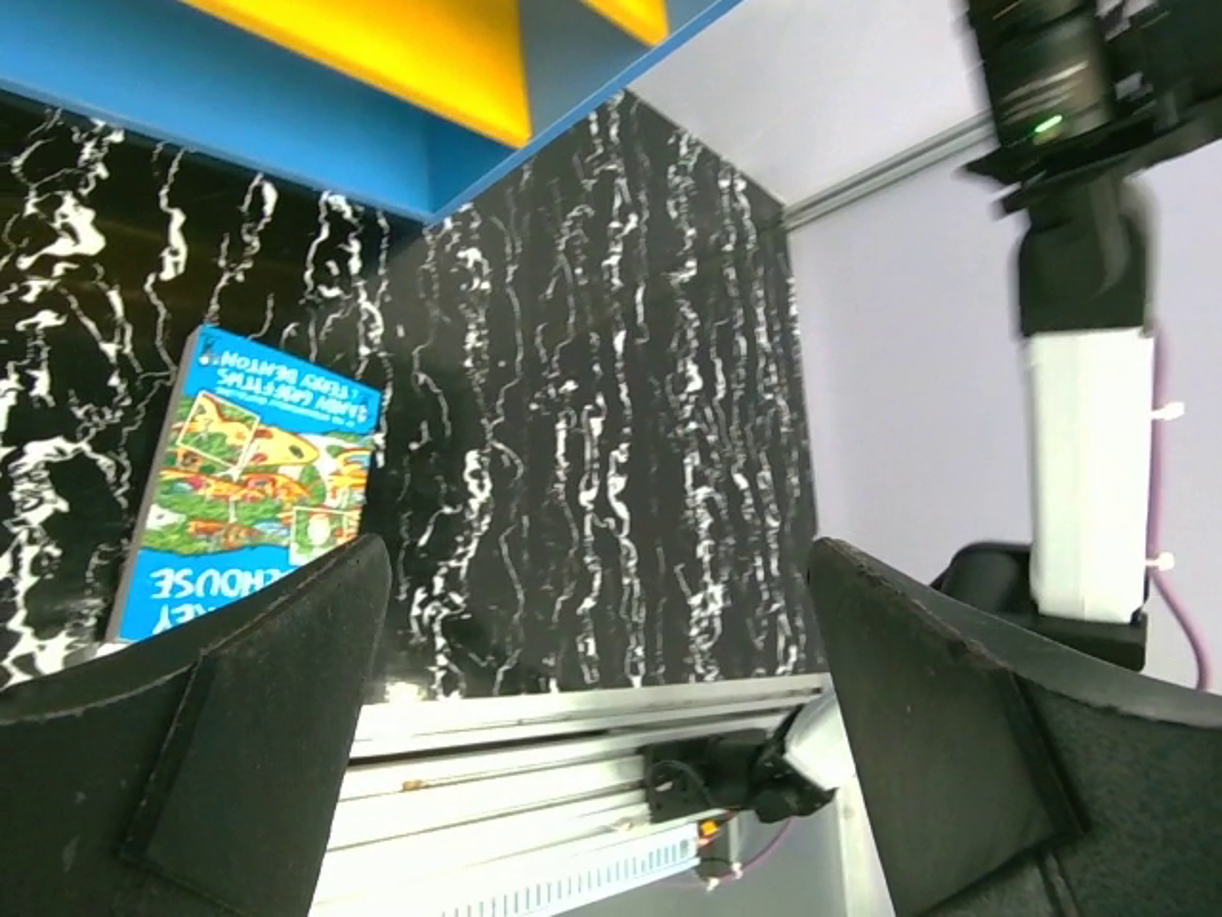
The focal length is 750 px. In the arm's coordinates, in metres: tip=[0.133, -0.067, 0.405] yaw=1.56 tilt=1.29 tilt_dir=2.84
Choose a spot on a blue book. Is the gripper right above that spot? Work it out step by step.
Blue book: at (264, 449)
Where the gripper would land: (116, 642)
Error right in the image ≈ 0.057 m
Error up in the image ≈ 0.125 m
Image right, in the arm's axes = (cos(yaw), sin(yaw)) = (cos(1.56), sin(1.56)) = (0.011, 1.000)
Image up, in the arm's axes = (-sin(yaw), cos(yaw)) = (-1.000, 0.011)
Move = error right * image right + error up * image up = 0.057 * (0.011, 1.000) + 0.125 * (-1.000, 0.011) = (-0.124, 0.058) m
Goal = tip + move = (0.133, -0.067) + (-0.124, 0.058) = (0.009, -0.009) m
Length of the move = sqrt((-0.124)^2 + 0.058^2) = 0.137 m
Lined up (within 0.02 m)? 0.137 >= 0.02, so no
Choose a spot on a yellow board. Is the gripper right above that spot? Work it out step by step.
Yellow board: at (447, 56)
Where the gripper would land: (116, 642)
Error right in the image ≈ 0.085 m
Error up in the image ≈ 0.368 m
Image right, in the arm's axes = (cos(yaw), sin(yaw)) = (cos(1.56), sin(1.56)) = (0.011, 1.000)
Image up, in the arm's axes = (-sin(yaw), cos(yaw)) = (-1.000, 0.011)
Move = error right * image right + error up * image up = 0.085 * (0.011, 1.000) + 0.368 * (-1.000, 0.011) = (-0.367, 0.089) m
Goal = tip + move = (0.133, -0.067) + (-0.367, 0.089) = (-0.234, 0.022) m
Length of the move = sqrt((-0.367)^2 + 0.089^2) = 0.378 m
Lined up (within 0.02 m)? 0.378 >= 0.02, so no
